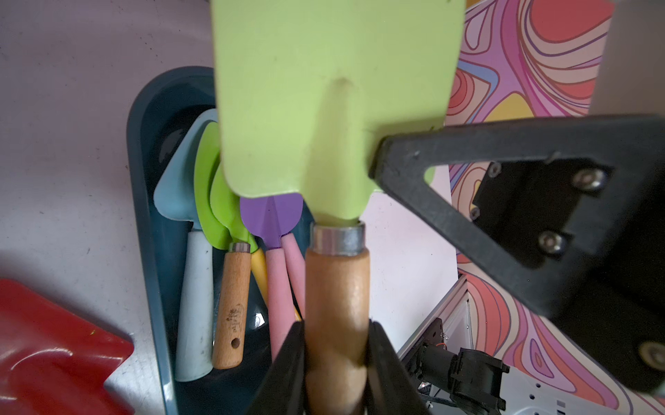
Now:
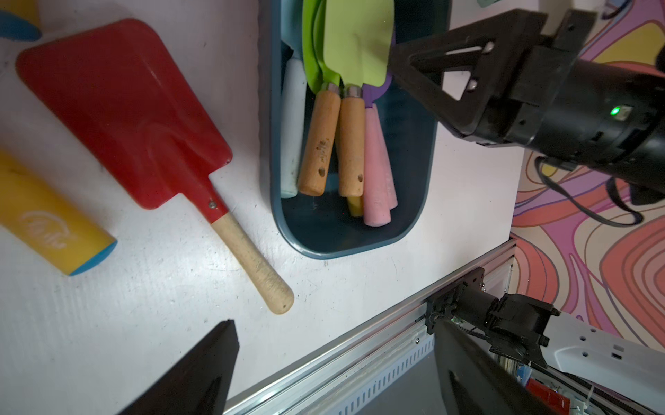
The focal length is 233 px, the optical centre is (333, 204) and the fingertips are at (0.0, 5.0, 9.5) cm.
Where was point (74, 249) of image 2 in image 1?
out of view
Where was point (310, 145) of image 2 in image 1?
[221, 316]
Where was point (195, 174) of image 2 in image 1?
[84, 389]
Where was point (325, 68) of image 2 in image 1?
[231, 227]
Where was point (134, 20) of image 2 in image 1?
out of view
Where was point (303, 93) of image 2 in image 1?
[208, 262]
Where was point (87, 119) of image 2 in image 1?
out of view
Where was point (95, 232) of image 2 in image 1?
out of view
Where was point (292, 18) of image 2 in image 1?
[185, 192]
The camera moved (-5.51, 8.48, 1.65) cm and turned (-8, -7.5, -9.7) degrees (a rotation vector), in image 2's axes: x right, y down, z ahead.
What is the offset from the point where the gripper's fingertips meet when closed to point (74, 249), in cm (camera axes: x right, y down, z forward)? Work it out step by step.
Same point in image 1: out of view, so can't triangulate
Estimated depth ≈ 12.0 cm
Right of the camera = (x - centre x) · depth / focal length = (74 - 333) · 12.0 / 233 = -13.3 cm
Down from the camera = (y - centre y) · depth / focal length = (249 - 204) · 12.0 / 233 = 2.3 cm
Offset = (right, down, depth) - fingertips = (-13.3, 2.3, 12.0) - (0.0, 5.0, 9.5) = (-13.3, -2.7, 2.5) cm
Between the fingers? no
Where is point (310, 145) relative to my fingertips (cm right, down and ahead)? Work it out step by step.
Same point in image 1: (221, 316)
Lens distortion: small, but non-square pixels can throw off triangulation
Estimated depth ≈ 18.4 cm
Right of the camera ≈ -1.8 cm
Down from the camera ≈ -4.4 cm
Offset = (right, down, depth) - fingertips = (-1.8, -4.4, 18.4) - (0.0, 5.0, 9.5) = (-1.8, -9.4, 8.9) cm
Between the fingers? no
